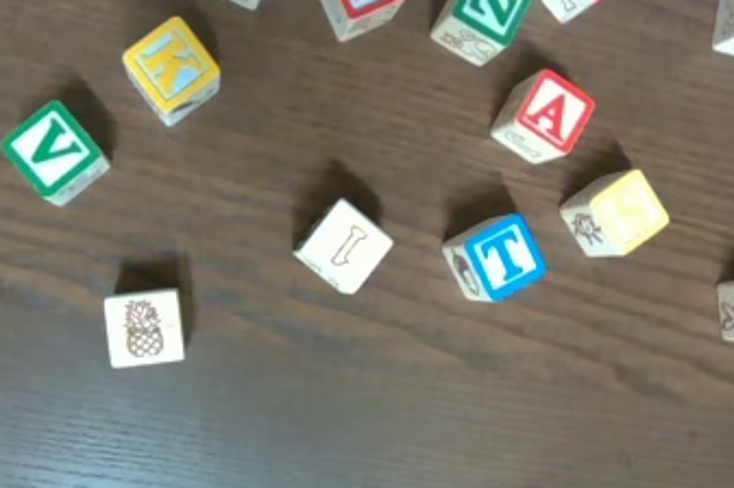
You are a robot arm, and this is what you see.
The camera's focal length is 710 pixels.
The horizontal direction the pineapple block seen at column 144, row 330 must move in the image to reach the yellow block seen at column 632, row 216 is right.
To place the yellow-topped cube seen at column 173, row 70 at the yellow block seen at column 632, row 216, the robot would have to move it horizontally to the right in the image.
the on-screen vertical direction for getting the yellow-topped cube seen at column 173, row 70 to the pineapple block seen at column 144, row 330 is down
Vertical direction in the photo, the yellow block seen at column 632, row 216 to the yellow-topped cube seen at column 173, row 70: up.
